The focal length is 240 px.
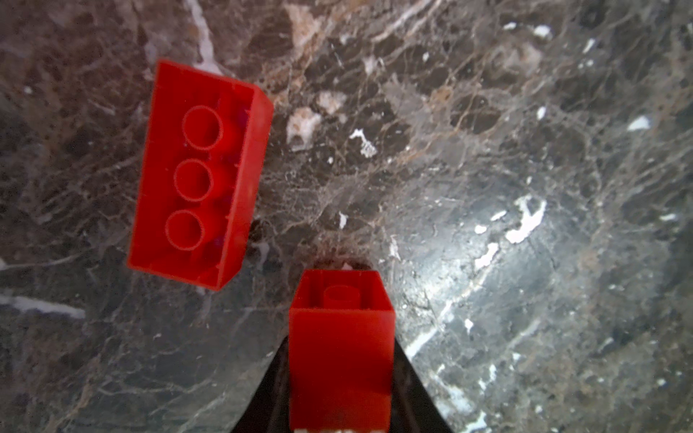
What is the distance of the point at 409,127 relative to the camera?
9.9cm

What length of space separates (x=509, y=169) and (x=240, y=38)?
11.9cm

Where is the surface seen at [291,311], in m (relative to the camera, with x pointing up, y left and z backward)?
(-0.028, 0.014, -0.072)

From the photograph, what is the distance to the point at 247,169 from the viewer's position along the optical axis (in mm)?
80

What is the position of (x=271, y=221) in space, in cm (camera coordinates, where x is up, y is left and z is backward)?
(-0.5, 2.9, -10.3)

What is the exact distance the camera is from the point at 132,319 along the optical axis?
0.352ft

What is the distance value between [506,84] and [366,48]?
0.190ft

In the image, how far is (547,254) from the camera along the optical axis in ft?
0.345

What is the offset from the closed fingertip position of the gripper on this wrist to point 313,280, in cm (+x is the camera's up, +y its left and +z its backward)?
(2.4, 1.1, -0.2)

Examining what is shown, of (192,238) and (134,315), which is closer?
(192,238)

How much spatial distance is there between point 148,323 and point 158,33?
11.3 centimetres

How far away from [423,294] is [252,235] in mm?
78

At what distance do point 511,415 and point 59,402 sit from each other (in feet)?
0.689

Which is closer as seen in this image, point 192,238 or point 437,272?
point 192,238

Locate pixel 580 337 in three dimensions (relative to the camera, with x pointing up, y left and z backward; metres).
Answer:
(-0.054, -0.108, -0.110)

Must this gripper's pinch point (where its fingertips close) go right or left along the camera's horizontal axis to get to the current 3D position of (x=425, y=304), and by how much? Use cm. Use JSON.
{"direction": "right", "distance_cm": 3.7}

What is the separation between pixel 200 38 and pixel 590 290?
19.1 centimetres

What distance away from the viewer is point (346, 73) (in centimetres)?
9.6

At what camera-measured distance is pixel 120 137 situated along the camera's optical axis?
0.099 meters

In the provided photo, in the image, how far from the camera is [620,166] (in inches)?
3.98

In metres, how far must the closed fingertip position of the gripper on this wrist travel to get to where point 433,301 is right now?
0.045

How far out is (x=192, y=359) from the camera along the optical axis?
0.110 m

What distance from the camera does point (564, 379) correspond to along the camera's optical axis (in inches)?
4.40

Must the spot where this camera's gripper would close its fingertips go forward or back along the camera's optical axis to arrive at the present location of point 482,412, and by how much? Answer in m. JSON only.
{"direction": "forward", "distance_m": 0.018}

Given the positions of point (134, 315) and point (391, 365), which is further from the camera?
point (134, 315)
